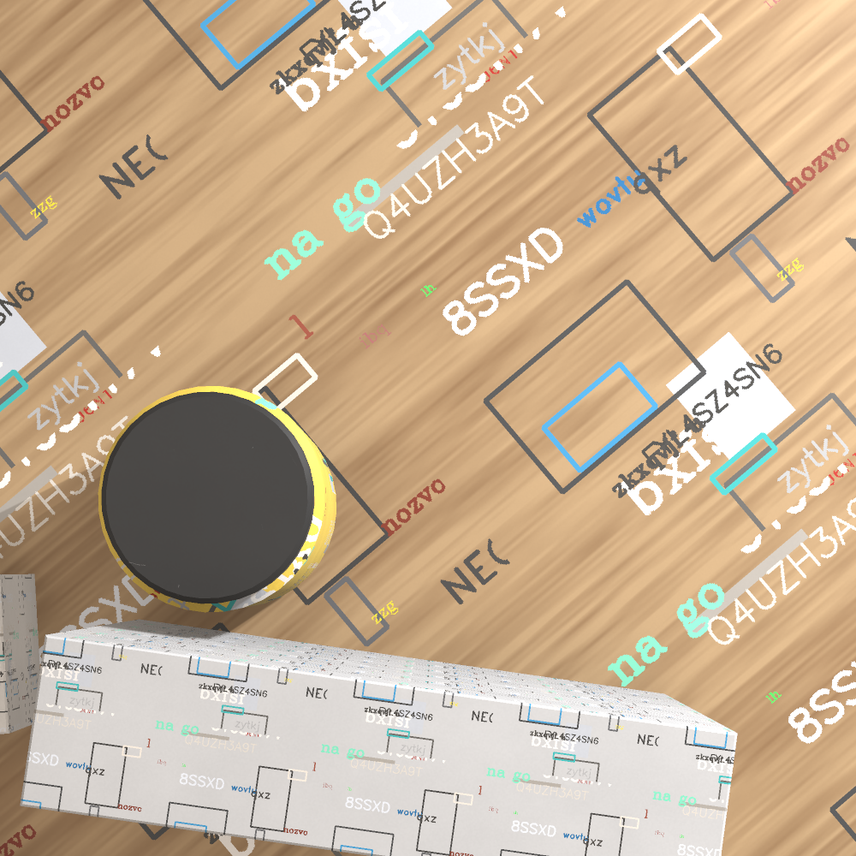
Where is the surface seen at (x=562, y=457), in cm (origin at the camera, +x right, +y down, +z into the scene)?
(5.8, 1.3, 114.2)

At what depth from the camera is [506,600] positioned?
113.9cm

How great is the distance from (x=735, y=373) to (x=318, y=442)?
0.181m

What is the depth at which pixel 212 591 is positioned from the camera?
990mm

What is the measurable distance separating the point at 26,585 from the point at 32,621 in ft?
0.058

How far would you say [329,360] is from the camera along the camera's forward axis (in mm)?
1144

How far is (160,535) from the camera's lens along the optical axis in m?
0.991

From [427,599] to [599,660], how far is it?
0.078 meters

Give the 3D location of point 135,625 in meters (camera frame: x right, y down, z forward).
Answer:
(-0.116, 0.078, 1.062)

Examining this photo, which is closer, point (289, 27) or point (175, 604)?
point (175, 604)

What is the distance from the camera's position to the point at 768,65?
1.151 meters

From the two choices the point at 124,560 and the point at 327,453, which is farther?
the point at 327,453

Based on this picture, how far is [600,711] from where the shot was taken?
876 mm

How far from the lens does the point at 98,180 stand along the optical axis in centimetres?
114.9

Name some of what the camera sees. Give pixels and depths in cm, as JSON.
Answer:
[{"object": "jar", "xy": [216, 500], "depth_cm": 99.1}]

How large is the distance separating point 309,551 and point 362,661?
4.8 cm

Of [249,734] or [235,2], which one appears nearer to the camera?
[249,734]

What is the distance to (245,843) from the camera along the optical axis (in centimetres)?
113.4
